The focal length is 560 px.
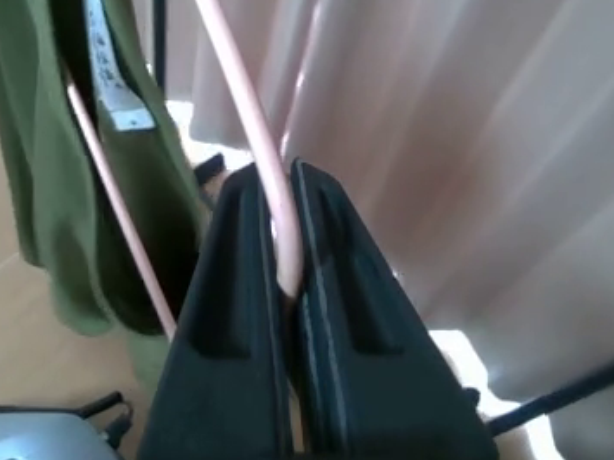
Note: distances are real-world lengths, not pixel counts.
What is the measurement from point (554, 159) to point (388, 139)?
0.789 feet

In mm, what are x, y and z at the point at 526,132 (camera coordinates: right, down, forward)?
(258, -117, 696)

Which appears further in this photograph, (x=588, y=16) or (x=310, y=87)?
(x=310, y=87)

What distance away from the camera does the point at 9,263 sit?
1.076 m

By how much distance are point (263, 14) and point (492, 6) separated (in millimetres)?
341

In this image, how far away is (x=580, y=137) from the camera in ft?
2.160

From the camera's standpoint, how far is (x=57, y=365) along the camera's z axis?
100.6cm

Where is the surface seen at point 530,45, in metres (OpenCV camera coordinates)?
(0.237, -0.198, 0.622)

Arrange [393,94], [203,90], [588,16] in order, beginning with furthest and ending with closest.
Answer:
[203,90]
[393,94]
[588,16]

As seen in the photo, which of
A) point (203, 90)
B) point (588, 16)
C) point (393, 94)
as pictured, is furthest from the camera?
point (203, 90)

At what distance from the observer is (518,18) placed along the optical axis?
23.97 inches

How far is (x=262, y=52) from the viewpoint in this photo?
889mm

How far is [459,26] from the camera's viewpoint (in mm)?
653

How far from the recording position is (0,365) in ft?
3.250

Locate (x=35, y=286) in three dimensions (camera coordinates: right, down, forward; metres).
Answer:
(-0.540, 0.113, 1.064)

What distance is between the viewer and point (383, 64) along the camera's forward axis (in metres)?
0.760

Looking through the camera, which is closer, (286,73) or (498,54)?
(498,54)

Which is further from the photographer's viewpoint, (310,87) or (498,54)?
(310,87)

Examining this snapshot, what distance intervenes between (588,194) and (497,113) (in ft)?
0.467

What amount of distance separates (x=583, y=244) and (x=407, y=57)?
1.068 feet

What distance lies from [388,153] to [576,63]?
1.047 feet

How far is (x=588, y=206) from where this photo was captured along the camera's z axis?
0.711 m

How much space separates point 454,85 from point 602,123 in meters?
0.168
